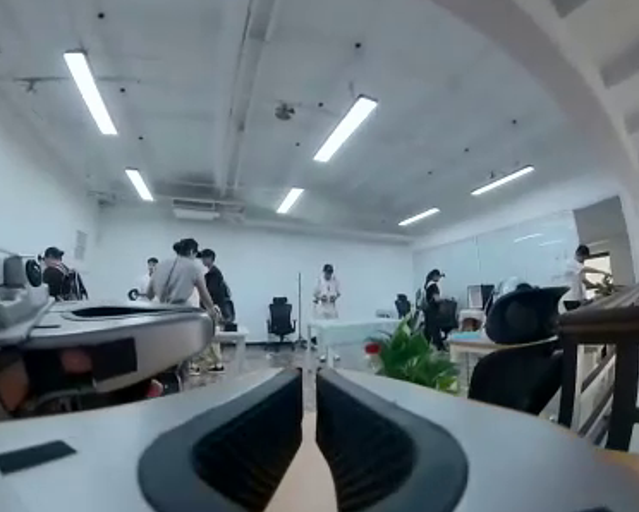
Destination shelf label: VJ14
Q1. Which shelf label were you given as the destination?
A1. The destination shelf label is VJ14.

Q2. Find the depth of the surface at column 509, row 368.
A2. 0.60 m.

Q3. Not the pixel distance, the real one: how far is the surface at column 454, row 71 from the surface at column 164, row 109?
A3. 3.77 m.

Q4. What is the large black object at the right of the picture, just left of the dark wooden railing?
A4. It is an office chair.

Q5. I'd like the distance from the camera to the plant near column 416, row 356.
A5. 0.58 m.

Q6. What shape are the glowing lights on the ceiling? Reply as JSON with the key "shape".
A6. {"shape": "long rectangle"}

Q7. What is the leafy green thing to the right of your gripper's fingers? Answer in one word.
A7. Plant

Q8. Answer this for the image: the surface at column 246, row 227 closer to the camera than the surface at column 217, row 110?
A8. No.

